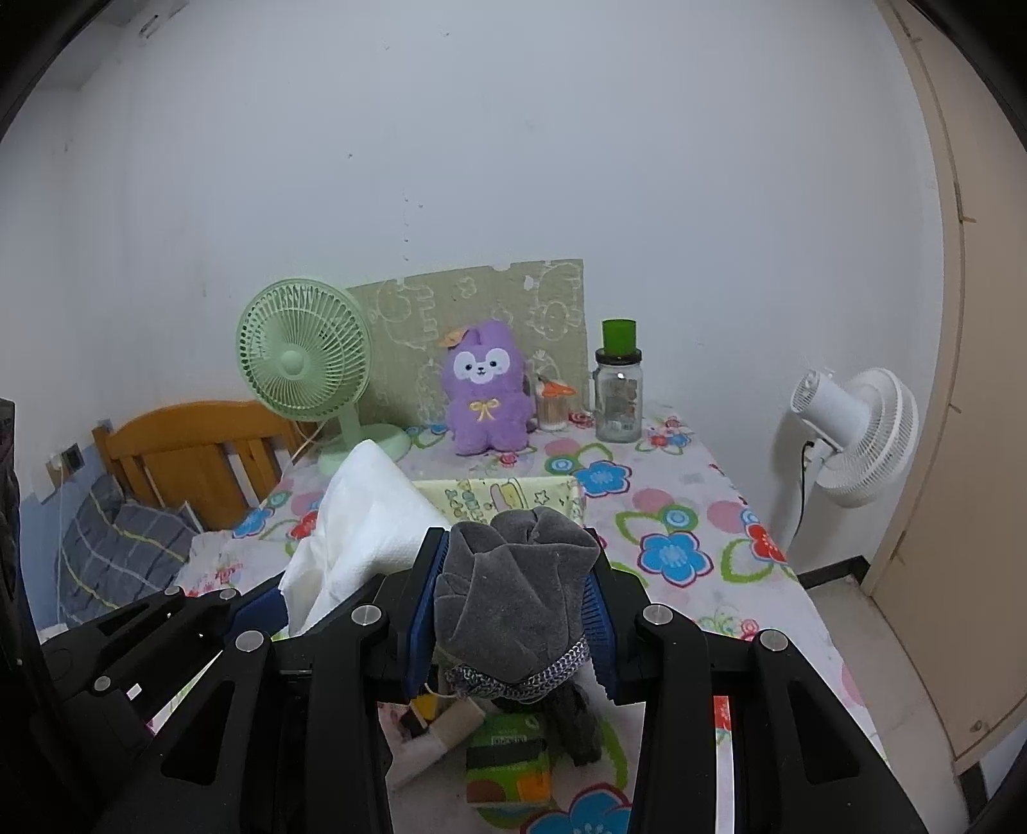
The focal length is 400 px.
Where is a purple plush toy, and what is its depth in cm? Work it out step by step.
Pixel: (485, 388)
Endpoints: (444, 391), (524, 384)
Apparent size = √((524 − 444)² + (391 − 384)²) = 80 px
True size ≈ 12.8 cm
Depth = focal length × true size / apparent size = 400 × 12.8 / 80 = 64.0 cm
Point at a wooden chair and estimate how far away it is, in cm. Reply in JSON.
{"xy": [192, 449], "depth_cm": 76.1}
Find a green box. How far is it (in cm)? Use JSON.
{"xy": [506, 759], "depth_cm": 19.1}
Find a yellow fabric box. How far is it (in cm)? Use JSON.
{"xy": [506, 497], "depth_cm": 36.4}
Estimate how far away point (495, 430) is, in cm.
60.3
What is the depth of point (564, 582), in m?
0.093
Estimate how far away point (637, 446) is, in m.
0.587
